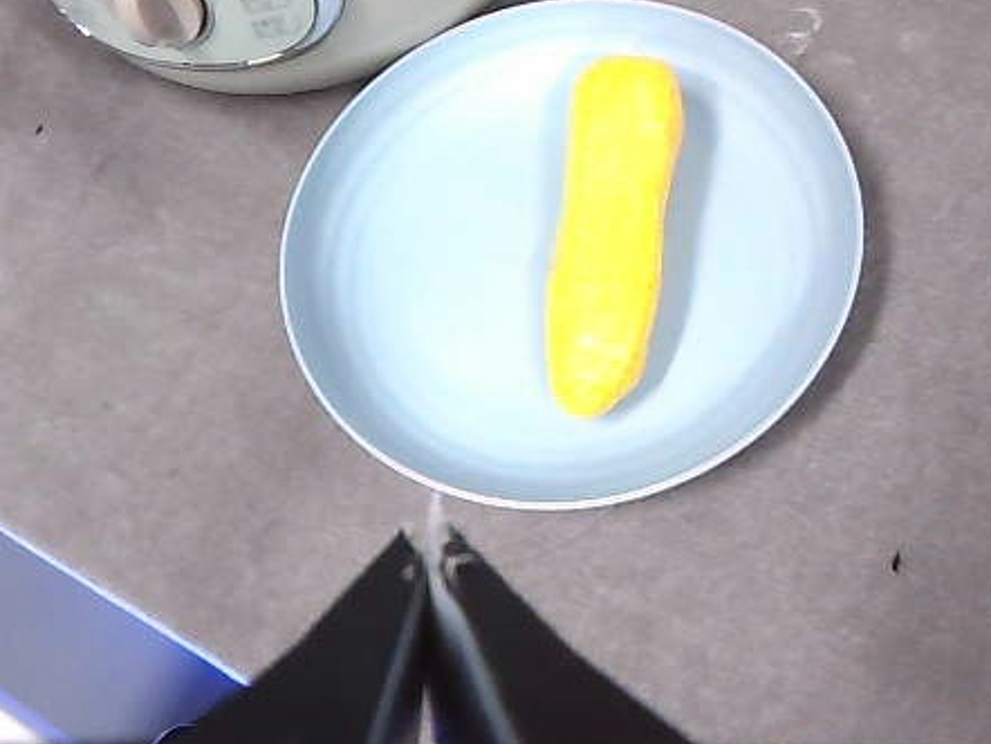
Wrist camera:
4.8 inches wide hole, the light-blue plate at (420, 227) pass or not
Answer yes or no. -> No.
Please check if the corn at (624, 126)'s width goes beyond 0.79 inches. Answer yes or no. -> Yes.
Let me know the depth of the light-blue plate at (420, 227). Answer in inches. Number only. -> 15.2
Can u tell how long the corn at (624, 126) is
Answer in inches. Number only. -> 5.0
